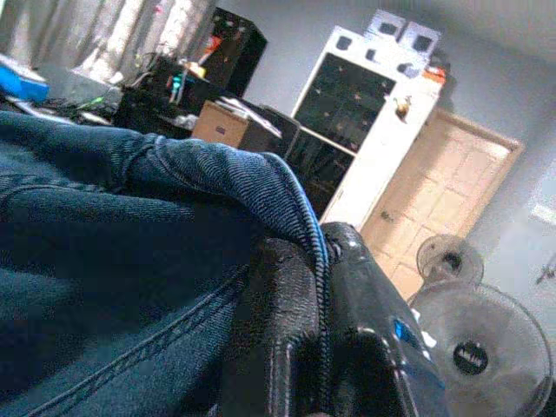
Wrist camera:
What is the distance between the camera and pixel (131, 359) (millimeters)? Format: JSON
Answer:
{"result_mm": 101}
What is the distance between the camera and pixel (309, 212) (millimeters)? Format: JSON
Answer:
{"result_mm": 81}
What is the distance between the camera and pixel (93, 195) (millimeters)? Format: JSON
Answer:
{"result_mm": 113}
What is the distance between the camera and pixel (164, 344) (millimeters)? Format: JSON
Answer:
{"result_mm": 99}
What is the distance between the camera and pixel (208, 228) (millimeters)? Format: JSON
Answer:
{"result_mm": 107}
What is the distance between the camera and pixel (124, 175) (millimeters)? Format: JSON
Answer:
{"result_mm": 116}
